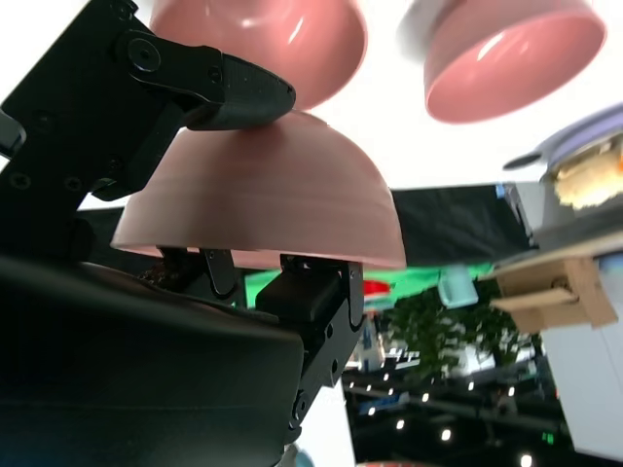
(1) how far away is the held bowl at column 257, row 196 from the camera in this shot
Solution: 4.5 in.
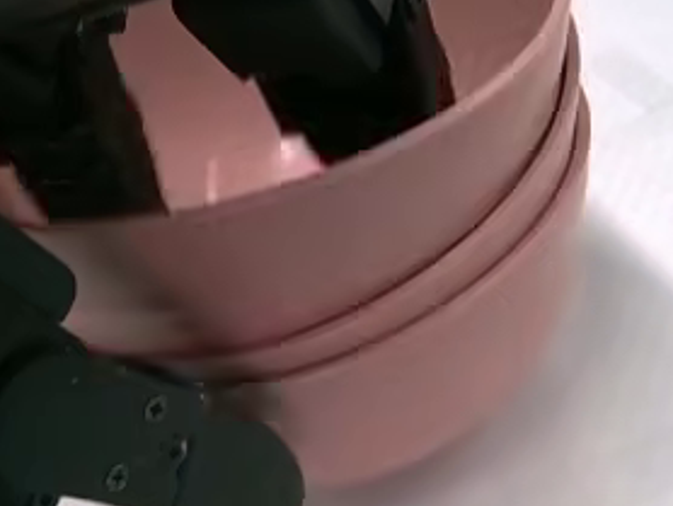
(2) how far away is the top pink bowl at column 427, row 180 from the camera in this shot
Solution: 5.6 in.
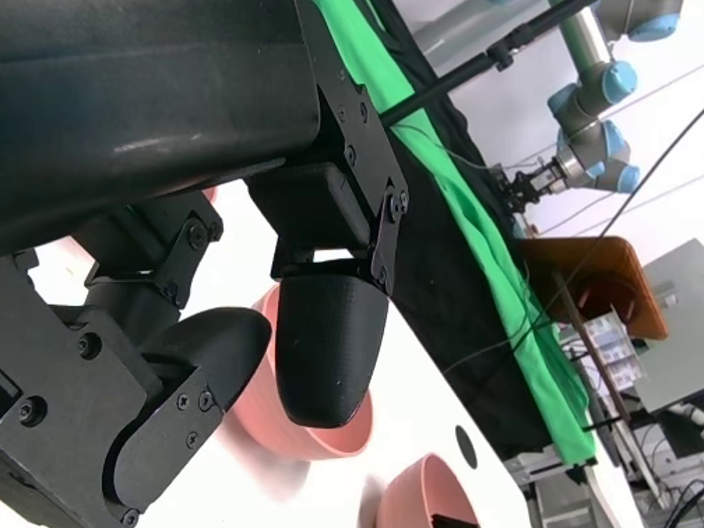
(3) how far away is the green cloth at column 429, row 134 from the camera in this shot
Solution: 38.5 in.
